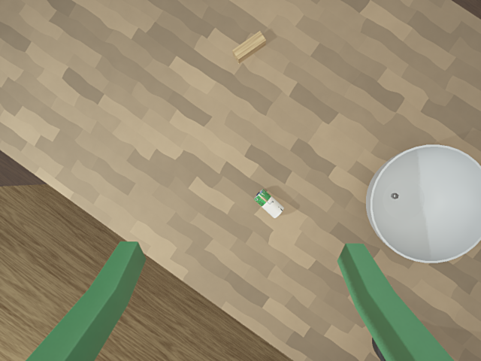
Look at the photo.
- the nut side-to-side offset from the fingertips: 10.7 inches to the right
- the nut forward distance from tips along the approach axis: 8.7 inches
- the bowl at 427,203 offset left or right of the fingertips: 12.9 inches to the right
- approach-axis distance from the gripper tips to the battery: 8.1 inches
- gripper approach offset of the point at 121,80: 14.4 inches
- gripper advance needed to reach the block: 14.7 inches
